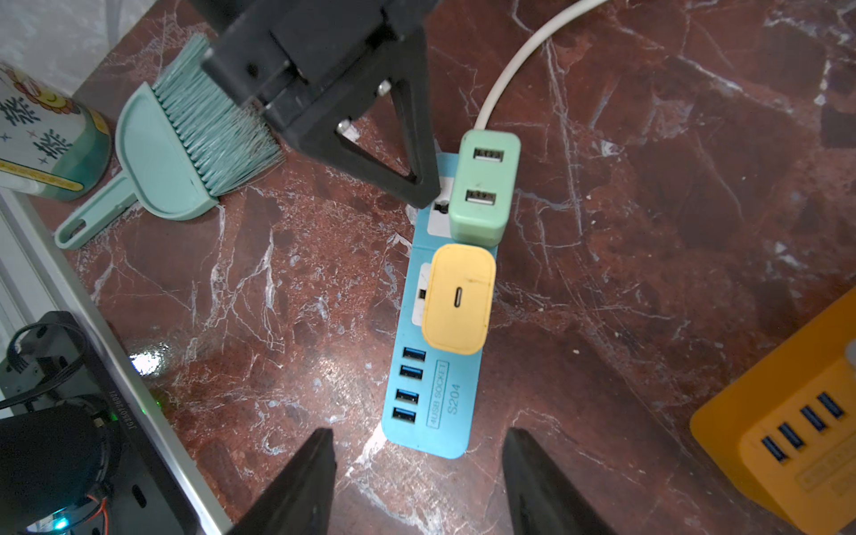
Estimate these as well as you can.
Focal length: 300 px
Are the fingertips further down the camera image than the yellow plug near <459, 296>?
Yes.
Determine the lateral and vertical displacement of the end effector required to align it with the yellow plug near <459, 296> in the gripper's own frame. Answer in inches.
Right: 0.6 in; up: 0.8 in.
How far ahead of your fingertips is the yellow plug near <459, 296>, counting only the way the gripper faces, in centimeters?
Approximately 4.7 cm.
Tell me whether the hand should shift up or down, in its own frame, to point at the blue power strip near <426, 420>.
Down.
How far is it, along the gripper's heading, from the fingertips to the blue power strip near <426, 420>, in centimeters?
Approximately 5.0 cm.
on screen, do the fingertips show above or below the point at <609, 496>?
Above.
